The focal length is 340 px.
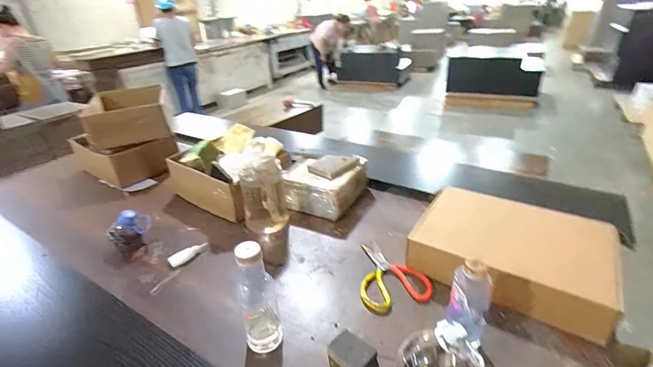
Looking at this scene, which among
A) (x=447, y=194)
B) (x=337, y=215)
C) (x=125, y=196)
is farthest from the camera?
(x=125, y=196)

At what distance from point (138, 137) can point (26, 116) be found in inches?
41.73

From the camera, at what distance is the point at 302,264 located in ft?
2.581

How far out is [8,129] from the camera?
1681 mm

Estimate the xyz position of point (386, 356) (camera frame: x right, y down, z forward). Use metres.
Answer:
(0.101, 0.293, 0.578)

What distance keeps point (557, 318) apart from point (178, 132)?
4.713 feet

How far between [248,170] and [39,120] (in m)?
1.580

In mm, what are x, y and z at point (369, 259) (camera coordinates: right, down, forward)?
(99, 175, 784)

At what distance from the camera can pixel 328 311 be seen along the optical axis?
0.676 metres

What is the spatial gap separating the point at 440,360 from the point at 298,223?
54.2cm

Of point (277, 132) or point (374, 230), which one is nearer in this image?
point (374, 230)

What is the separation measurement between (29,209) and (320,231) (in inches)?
34.58

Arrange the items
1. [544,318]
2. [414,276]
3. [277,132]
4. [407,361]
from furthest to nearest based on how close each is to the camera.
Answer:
1. [277,132]
2. [414,276]
3. [544,318]
4. [407,361]

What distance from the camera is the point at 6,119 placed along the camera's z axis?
1729 millimetres

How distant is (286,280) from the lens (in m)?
0.750

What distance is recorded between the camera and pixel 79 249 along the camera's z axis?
835 millimetres

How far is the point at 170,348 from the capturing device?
50.8cm

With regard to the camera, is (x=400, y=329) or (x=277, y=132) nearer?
(x=400, y=329)

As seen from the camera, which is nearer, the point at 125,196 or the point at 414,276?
the point at 414,276

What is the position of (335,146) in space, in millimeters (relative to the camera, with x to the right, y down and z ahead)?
(37, -146, 1362)

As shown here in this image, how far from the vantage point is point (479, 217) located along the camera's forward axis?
2.493 ft

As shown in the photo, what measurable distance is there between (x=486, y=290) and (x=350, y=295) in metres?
0.284

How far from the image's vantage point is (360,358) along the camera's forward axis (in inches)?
22.32
